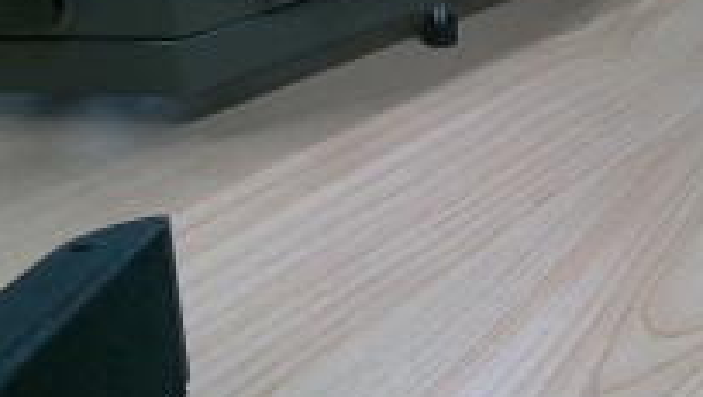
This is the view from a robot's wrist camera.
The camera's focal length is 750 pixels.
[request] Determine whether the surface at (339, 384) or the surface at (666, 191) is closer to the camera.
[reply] surface at (339, 384)
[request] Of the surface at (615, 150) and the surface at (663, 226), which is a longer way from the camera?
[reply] surface at (615, 150)
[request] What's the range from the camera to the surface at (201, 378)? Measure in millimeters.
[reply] 195
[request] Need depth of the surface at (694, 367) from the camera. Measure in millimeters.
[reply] 193
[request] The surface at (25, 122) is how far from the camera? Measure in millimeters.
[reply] 293
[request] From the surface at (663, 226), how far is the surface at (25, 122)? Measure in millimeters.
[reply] 234
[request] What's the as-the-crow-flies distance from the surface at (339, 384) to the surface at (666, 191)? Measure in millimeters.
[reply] 143
